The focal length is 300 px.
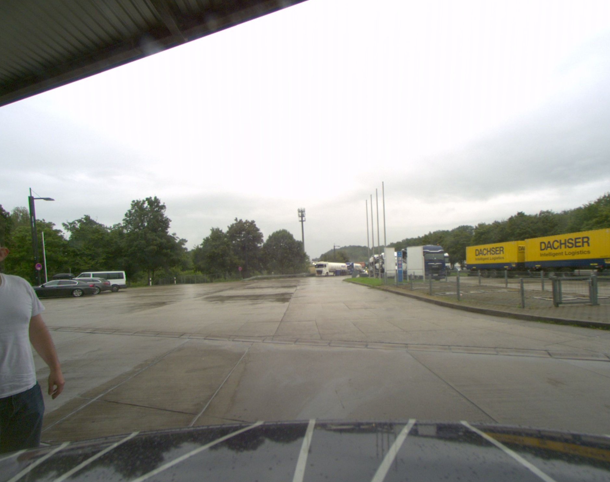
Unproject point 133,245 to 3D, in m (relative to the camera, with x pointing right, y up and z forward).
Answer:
(-23.85, -0.79, 41.70)

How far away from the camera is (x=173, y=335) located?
7.65m

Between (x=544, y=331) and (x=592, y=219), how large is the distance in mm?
45349

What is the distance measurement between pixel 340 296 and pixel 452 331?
33.9 feet

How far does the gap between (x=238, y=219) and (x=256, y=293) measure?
43.9 meters

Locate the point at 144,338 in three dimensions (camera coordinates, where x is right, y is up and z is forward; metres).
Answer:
(-4.15, -2.52, 7.46)

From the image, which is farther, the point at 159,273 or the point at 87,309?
the point at 159,273

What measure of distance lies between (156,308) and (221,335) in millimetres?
8059

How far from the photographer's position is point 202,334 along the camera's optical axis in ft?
25.4

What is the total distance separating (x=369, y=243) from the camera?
36564 millimetres

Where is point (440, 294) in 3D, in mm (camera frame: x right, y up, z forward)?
(6689, -2634, 14179)

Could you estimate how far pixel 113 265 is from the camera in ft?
138

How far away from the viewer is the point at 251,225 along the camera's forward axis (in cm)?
6178

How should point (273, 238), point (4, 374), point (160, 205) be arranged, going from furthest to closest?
point (273, 238) → point (160, 205) → point (4, 374)

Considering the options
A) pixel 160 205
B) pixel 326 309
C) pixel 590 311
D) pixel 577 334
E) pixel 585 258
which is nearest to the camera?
pixel 577 334

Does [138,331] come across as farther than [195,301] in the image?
No

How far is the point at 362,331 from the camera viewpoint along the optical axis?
298 inches

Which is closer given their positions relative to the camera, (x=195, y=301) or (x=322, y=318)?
(x=322, y=318)

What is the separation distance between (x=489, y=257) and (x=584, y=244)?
10483mm

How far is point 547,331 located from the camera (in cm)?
684

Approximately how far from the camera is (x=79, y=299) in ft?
69.8

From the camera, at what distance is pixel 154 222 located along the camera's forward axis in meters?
42.9

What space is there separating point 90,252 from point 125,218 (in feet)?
23.3
